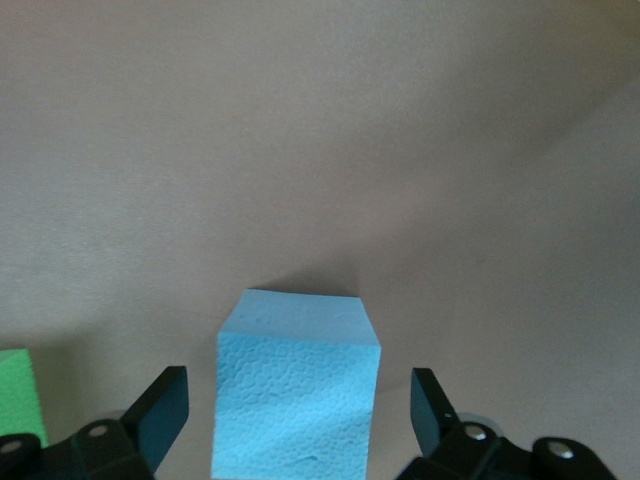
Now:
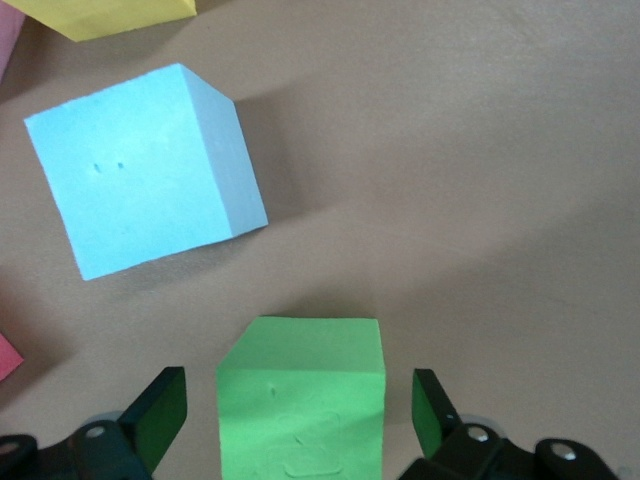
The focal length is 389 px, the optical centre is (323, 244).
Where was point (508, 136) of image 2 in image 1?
[110, 165]
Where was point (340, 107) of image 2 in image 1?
out of view
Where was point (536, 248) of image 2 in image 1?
[159, 267]
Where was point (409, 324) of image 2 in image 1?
[57, 351]
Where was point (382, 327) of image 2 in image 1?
[31, 357]
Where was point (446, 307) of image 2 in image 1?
[88, 331]
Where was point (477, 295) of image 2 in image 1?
[114, 317]
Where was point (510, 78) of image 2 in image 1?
[100, 110]
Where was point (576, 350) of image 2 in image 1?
[217, 358]
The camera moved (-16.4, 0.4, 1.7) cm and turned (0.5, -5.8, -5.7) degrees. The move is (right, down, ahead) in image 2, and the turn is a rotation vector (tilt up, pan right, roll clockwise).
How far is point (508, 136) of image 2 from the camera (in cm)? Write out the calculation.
Same point in image 1: (110, 165)
Lens distortion: small
With the camera's turn undone = (110, 165) rotated by (-0.5, 5.8, 5.7) degrees = (167, 154)
Shift in x = 167 - 508 = -341 px
Pixels from centre = 167 - 323 = -156 px
Depth = (focal length · move right - pixels from centre · move ahead) / shift = (389 · (-16.4) - (-156) · 1.7) / (-341) = (-6379.6 - (-265.2)) / (-341) = -6114.4 / (-341) = 17.9 cm
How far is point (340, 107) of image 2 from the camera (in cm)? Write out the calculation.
Same point in image 1: out of view, so can't triangulate
Depth by eye ≈ 18.1 cm
